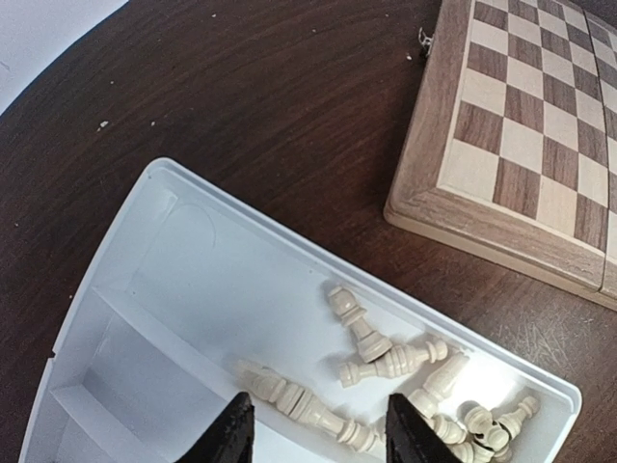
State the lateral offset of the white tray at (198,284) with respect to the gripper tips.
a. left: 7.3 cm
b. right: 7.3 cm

a. left: 7.3 cm

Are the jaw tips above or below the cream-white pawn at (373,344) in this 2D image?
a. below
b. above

a. below

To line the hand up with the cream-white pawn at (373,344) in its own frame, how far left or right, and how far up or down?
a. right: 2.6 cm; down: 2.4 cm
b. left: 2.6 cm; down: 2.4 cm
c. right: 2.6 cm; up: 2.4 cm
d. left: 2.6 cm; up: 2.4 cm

a. right: 2.6 cm; down: 2.4 cm

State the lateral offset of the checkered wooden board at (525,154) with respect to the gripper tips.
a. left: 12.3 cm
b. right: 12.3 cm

b. right: 12.3 cm

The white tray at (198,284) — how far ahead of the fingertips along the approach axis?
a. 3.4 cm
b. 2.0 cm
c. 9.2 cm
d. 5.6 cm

c. 9.2 cm

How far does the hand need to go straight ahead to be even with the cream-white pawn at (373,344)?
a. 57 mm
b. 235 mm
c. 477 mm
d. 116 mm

a. 57 mm

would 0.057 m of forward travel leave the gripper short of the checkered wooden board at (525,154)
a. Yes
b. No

a. Yes

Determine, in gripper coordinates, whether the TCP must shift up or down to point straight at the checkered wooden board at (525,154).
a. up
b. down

a. up

